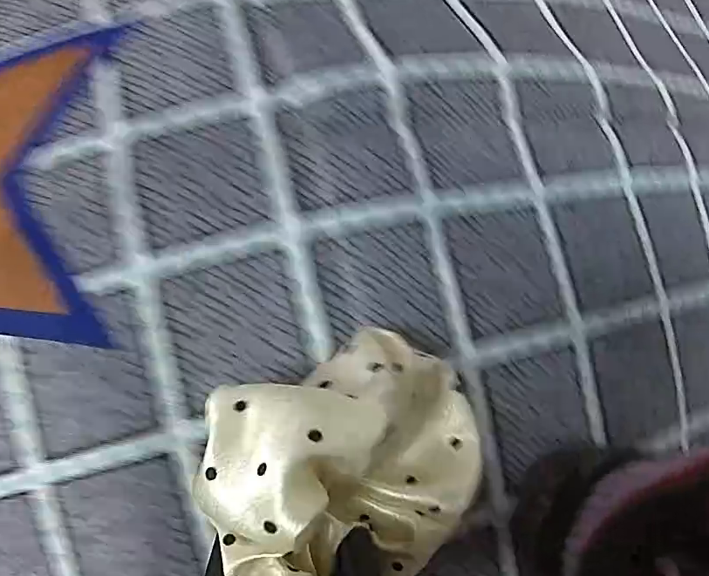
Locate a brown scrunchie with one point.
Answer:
(696, 569)

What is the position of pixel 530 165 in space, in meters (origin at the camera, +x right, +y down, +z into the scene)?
(0.047, -0.035, 0.138)

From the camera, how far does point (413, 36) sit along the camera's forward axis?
0.452 feet

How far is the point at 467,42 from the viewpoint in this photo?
0.142 meters

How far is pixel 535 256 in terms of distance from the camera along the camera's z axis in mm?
133

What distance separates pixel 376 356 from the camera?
0.110 m

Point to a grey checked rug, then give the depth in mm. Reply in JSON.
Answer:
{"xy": [478, 168], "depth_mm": 133}

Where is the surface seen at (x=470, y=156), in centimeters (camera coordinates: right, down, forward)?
(3.0, -3.5, 13.4)

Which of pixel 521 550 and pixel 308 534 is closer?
pixel 308 534

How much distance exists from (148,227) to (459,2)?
0.112 meters

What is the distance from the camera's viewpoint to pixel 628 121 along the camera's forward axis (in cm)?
15.1

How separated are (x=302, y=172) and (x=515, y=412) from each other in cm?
7.5

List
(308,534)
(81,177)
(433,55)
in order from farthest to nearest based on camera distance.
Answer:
(433,55) → (81,177) → (308,534)

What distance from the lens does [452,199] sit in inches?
5.11

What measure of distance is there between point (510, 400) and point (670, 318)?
0.207 ft

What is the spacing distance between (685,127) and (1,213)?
20.9cm

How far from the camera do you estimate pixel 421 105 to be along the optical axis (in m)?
0.133

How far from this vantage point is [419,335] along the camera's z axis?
121mm

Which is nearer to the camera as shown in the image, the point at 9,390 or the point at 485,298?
the point at 9,390
